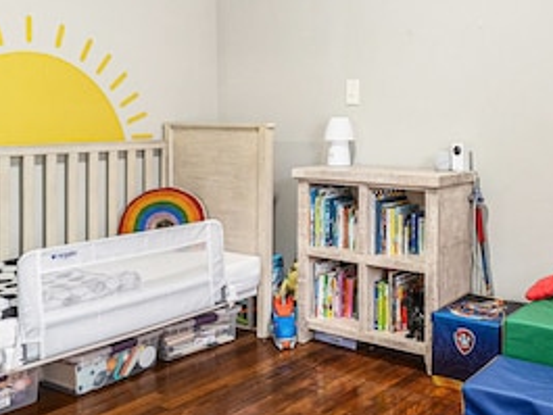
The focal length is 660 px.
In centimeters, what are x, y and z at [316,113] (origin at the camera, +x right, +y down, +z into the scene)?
(21, -47, 333)

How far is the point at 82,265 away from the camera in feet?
8.14

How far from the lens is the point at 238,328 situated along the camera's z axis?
3350 mm

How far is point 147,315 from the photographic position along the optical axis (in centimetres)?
267

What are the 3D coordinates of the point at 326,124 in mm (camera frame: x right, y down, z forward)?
(257, -418, 3293)

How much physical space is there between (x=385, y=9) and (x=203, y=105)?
127 cm

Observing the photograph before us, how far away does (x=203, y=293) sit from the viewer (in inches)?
112

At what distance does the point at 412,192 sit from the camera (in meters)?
2.86

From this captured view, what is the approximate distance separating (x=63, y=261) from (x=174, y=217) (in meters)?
0.89

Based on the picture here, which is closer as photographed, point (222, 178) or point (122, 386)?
point (122, 386)

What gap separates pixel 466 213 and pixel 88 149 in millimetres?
1732

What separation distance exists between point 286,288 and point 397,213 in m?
0.71

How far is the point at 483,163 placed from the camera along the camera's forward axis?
8.75 feet

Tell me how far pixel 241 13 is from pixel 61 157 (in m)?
1.18

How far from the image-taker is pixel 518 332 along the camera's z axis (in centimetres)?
203

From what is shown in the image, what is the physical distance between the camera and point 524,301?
8.52 ft

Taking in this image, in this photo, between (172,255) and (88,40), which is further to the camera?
(88,40)

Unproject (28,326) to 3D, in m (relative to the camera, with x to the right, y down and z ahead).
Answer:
(-0.76, 0.37, 2.38)

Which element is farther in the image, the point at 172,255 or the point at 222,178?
the point at 222,178

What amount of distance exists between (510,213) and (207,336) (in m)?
1.42

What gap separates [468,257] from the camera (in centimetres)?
269
